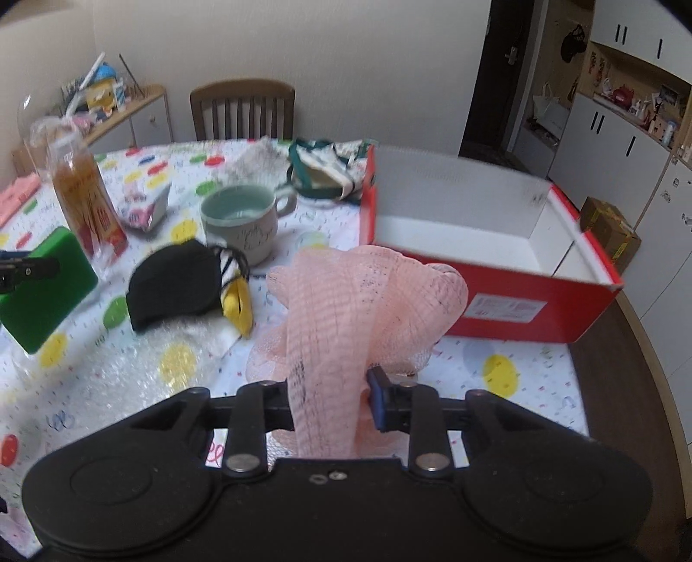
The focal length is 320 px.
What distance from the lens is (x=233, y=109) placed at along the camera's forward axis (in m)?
1.112

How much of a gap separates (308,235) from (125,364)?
271mm

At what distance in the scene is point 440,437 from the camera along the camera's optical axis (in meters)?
0.067

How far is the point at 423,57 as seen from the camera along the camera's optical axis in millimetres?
969

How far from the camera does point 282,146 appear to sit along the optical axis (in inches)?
23.63

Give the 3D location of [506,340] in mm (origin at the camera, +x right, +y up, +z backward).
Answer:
(184, -51, -318)

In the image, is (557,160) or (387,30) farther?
(557,160)

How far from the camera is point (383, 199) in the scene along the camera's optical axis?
43.3 centimetres

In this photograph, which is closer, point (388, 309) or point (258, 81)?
point (388, 309)

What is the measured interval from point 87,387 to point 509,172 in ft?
1.872

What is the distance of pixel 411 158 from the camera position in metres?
0.384

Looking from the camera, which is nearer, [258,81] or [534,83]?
[258,81]

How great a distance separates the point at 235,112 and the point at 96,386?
123.0 cm

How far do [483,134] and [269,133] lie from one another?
2.395m

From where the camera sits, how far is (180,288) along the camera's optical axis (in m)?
0.294

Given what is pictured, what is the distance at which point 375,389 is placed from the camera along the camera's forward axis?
10.6 cm

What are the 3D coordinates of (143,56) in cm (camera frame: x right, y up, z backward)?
(-80.6, 98.2, -86.6)

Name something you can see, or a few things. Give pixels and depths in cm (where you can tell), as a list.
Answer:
- red box (498,303): 26.7 cm
- mug (242,221)
- pink mesh puff (355,311)
- black mask (173,285): 29.7 cm
